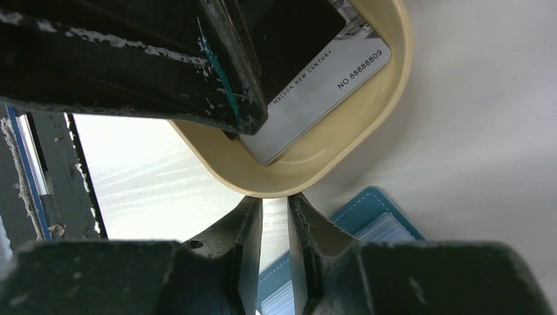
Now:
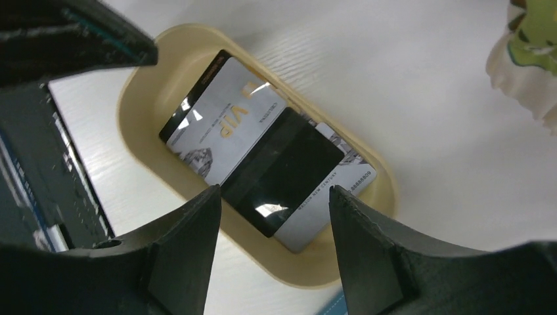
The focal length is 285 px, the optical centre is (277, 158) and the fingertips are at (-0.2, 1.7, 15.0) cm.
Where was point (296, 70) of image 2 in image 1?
out of view
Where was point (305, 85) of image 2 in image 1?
out of view
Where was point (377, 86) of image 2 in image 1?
out of view
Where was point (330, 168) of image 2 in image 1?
[323, 44]
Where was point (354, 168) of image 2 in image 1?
[358, 46]
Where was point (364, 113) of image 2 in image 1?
out of view
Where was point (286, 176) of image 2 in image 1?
[261, 54]
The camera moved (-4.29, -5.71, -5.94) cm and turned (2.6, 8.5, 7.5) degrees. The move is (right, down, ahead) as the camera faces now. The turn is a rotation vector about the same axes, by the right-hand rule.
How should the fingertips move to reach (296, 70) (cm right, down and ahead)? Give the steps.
In image 1: out of view, so can't triangulate
Depth ≈ 20.5 cm
Right of the camera = (x − centre x) × depth ÷ focal length = (296 − 277) × 20.5 ÷ 285 = 1.4 cm
Down from the camera = (y − centre y) × depth ÷ focal length = (70 − 158) × 20.5 ÷ 285 = -6.3 cm
From the fingertips = (right, down, depth) − fingertips = (1.4, -6.3, 20.5) − (-0.2, 1.7, 15.0) = (1.6, -8.0, 5.5) cm
Between the fingers? no
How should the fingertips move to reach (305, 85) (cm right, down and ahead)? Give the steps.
In image 1: out of view, so can't triangulate
Depth ≈ 20.5 cm
Right of the camera = (x − centre x) × depth ÷ focal length = (305 − 277) × 20.5 ÷ 285 = 2.0 cm
Down from the camera = (y − centre y) × depth ÷ focal length = (85 − 158) × 20.5 ÷ 285 = -5.3 cm
From the fingertips = (right, down, depth) − fingertips = (2.0, -5.3, 20.5) − (-0.2, 1.7, 15.0) = (2.2, -7.0, 5.5) cm
Between the fingers? no
